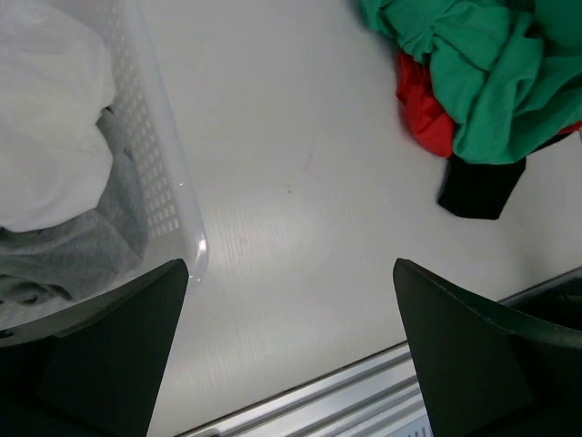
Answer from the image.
Query: For a narrow frame that holds only half the photo, left or right, which half should go in so the part of the white basket at 174,182 is included?
Result: Left.
Query: Pushed sideways the long way to the frame's border, which border does the white basket at 174,182 hit, left or right?
Result: Right.
Query: Is the right half of the image free of the part of the grey garment at 74,247?
Result: Yes.
